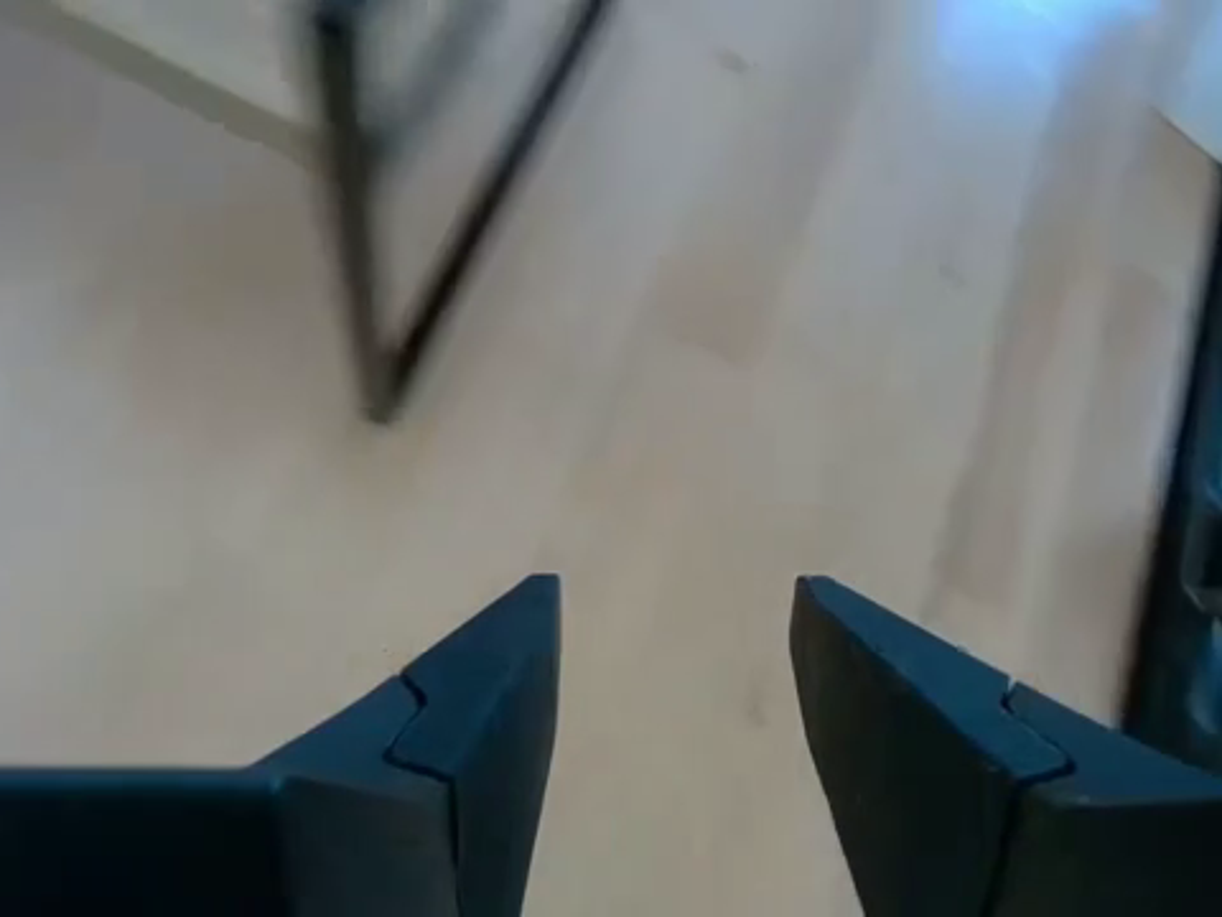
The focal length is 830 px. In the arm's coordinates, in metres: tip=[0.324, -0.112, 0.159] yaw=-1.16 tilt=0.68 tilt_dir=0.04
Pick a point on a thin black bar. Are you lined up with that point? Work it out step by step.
Thin black bar: pixel (474, 220)
Spot straight below the gripper: (484, 664)
Gap right in the image: about -0.010 m
Gap up in the image: about 0.154 m
Image right, in the arm's axes = (cos(yaw), sin(yaw)) = (cos(-1.16), sin(-1.16)) = (0.399, -0.917)
Image up, in the arm's axes = (-sin(yaw), cos(yaw)) = (0.917, 0.399)
Move = gap right * image right + gap up * image up = -0.010 * (0.399, -0.917) + 0.154 * (0.917, 0.399) = (0.137, 0.071) m
Goal = tip + move = (0.324, -0.112) + (0.137, 0.071) = (0.461, -0.041) m
Length of the move = sqrt(0.137^2 + 0.071^2) = 0.154 m
Lined up (within 0.02 m)? 0.154 >= 0.02, so no
